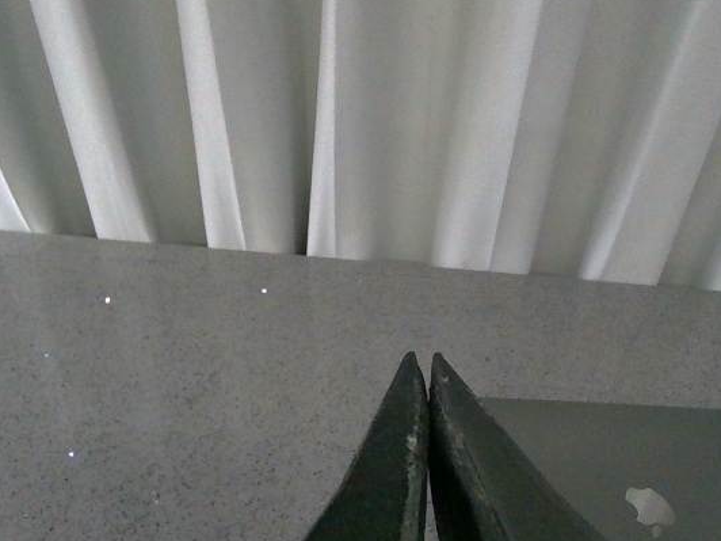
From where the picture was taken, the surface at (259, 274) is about 25 inches away.
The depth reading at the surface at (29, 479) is 16 inches.
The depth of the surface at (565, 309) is 24 inches.
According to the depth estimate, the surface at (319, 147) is 23 inches from the camera.
